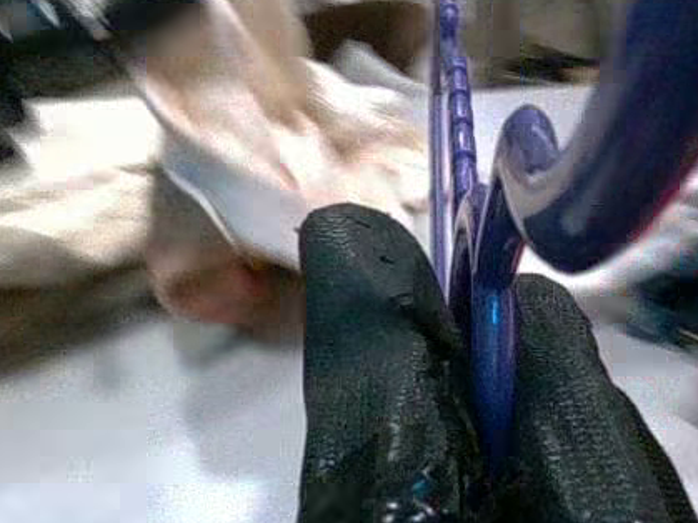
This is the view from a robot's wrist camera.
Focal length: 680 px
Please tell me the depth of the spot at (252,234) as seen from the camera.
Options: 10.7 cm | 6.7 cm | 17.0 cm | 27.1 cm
27.1 cm
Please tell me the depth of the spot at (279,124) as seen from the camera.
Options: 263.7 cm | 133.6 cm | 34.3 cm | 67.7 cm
34.3 cm
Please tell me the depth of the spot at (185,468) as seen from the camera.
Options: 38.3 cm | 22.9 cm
22.9 cm
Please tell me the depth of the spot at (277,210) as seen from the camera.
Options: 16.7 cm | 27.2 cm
27.2 cm
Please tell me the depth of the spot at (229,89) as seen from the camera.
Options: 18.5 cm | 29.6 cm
29.6 cm
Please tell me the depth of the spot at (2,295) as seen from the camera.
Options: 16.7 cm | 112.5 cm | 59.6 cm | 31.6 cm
31.6 cm
